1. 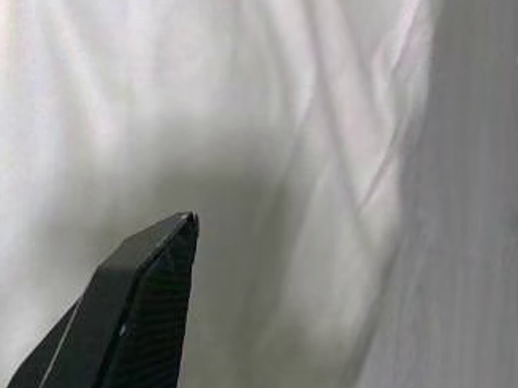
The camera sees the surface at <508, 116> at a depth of 83.3 cm.
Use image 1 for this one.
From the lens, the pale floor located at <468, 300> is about 79.4 cm away.
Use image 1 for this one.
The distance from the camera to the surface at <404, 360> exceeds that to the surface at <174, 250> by 65.5 cm.
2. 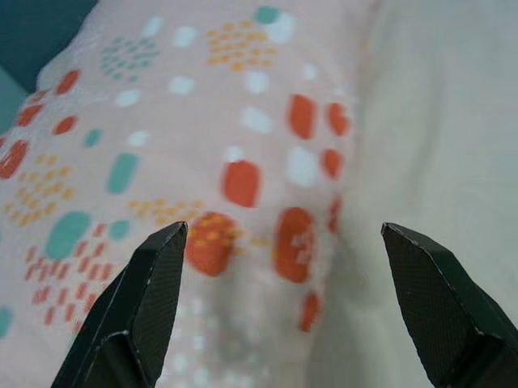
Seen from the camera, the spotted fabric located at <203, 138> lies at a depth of 19.5 cm.
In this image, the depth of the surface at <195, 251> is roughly 16.8 cm.
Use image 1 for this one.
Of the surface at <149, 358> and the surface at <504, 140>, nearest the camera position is the surface at <149, 358>.
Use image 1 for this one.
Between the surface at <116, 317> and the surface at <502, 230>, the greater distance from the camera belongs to the surface at <502, 230>.
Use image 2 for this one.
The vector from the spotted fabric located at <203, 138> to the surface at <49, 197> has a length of 10.4 cm.
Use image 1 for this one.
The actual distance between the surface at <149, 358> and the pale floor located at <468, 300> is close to 76.6 cm.
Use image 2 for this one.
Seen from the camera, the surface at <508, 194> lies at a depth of 27.1 cm.
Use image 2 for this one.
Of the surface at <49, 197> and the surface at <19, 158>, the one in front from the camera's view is the surface at <49, 197>.
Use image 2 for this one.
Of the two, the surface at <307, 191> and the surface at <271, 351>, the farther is the surface at <307, 191>.
